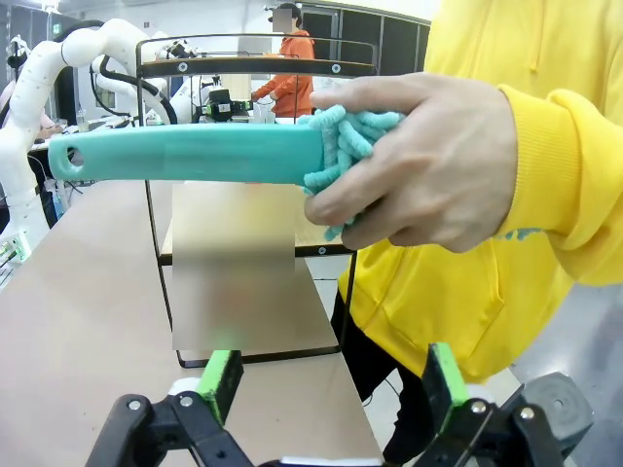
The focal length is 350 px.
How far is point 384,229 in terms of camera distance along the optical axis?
0.175 meters

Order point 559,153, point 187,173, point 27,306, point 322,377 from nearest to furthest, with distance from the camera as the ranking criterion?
point 559,153
point 187,173
point 322,377
point 27,306

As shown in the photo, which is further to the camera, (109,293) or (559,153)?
(109,293)

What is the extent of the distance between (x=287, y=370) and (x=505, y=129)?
34.8cm

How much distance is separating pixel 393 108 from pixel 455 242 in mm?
75

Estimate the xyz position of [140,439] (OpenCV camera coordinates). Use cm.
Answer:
(-4.7, 5.6, 8.4)

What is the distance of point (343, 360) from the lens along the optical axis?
0.410 metres

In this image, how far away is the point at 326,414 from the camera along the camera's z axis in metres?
0.342

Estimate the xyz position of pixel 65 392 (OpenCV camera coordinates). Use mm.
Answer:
(-316, 197, 368)

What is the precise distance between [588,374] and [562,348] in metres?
0.199

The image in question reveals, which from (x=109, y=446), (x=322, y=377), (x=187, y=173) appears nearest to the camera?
(x=109, y=446)

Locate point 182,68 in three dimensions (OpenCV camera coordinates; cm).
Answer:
(-11.2, -16.1, 28.8)

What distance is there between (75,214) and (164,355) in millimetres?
792

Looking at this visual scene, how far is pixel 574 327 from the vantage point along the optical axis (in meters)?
1.401

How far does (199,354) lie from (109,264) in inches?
14.79

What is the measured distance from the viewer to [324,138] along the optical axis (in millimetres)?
179

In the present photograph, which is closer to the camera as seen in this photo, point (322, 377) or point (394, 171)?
point (394, 171)

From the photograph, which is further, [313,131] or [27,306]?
[27,306]

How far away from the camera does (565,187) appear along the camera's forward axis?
0.148 metres

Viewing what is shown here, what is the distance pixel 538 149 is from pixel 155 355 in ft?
1.537

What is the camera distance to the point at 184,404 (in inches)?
3.76

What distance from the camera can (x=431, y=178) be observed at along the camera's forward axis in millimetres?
157

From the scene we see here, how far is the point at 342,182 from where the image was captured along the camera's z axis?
0.166 metres
